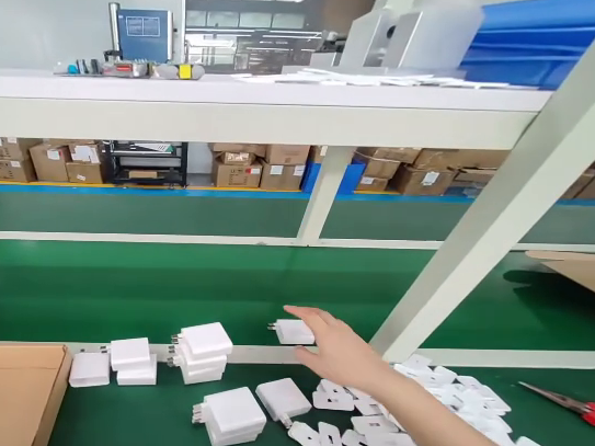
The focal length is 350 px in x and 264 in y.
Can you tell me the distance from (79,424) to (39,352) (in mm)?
130

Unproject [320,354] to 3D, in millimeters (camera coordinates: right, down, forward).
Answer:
(28, 203, 406)

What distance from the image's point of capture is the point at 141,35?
8.340 ft

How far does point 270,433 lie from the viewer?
1.262 feet

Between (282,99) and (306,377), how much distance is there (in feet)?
1.50

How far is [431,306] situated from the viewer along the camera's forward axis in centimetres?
48.2

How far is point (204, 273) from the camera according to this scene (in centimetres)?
104.3

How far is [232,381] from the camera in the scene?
1.466 ft

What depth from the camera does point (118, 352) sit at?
1.301 ft

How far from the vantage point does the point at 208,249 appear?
999 millimetres

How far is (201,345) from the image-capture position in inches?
15.04

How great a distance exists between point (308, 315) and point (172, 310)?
815 millimetres

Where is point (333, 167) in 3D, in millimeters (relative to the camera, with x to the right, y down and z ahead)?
(63, -149, 824)

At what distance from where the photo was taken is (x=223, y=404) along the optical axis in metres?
0.33

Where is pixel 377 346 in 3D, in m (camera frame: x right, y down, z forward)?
(0.116, 0.246, 0.550)
